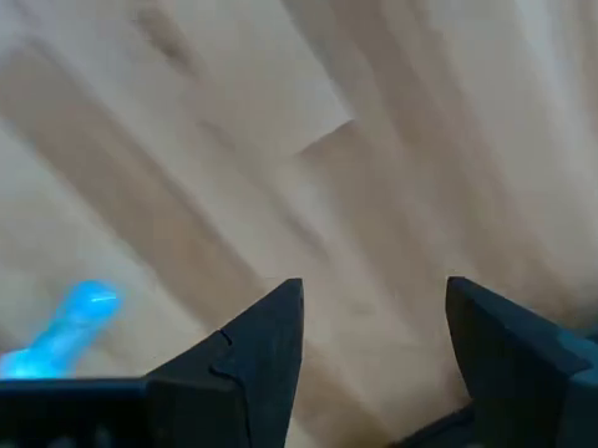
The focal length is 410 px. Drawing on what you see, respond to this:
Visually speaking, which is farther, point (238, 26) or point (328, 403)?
point (328, 403)

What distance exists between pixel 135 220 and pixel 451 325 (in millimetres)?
165

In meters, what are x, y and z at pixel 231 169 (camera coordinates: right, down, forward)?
(-0.032, -0.026, 0.200)

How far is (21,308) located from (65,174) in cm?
8.1

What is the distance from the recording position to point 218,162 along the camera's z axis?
0.20 meters

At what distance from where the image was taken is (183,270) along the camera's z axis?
0.724 ft

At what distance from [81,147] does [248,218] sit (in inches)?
3.20

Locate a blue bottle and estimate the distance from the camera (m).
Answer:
(61,335), 0.227 m

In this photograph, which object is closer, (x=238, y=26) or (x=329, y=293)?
(x=238, y=26)

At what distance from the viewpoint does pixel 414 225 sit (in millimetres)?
213

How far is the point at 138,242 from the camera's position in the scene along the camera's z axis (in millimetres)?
214

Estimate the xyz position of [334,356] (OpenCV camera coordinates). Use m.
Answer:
(0.022, 0.081, 0.246)

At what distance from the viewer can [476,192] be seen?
0.21m

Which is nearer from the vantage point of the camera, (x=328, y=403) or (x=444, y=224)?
(x=444, y=224)

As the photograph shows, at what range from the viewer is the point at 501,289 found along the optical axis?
0.23 m

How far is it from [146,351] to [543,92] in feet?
0.84

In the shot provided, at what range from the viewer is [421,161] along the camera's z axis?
0.654 feet

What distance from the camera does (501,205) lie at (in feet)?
0.69
